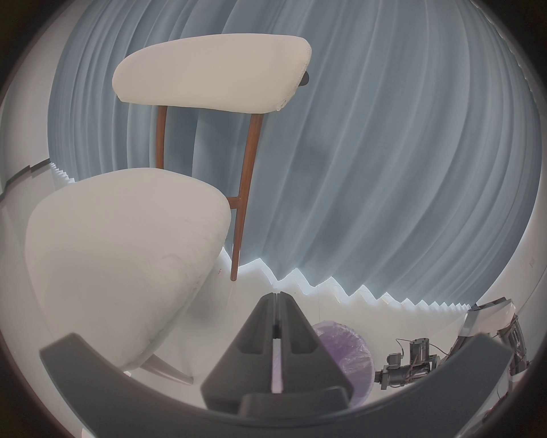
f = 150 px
Question: What's the z-distance of pixel (349, 192) from the camera? (in cm) Answer in JSON.
Answer: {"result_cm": 47.6}

Question: Ranking pixel (149, 303) and pixel (194, 204) by distance from the camera, which comes out farther? Answer in JSON.
Answer: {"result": "pixel (194, 204)"}

Question: Quick one: depth of pixel (216, 107)? (in cm) Answer in JSON.
Answer: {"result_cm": 27.0}

Question: Measure how far pixel (216, 107) and pixel (228, 206) are from each other. (in cm) Answer in JSON.
Answer: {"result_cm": 23.2}

Question: Which of pixel (159, 194) and pixel (287, 173) is at the front, depth-wise? Answer in JSON.
Answer: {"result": "pixel (159, 194)"}

Question: distance camera pixel (228, 206)
(in cm) Answer in JSON.
Answer: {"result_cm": 29.4}

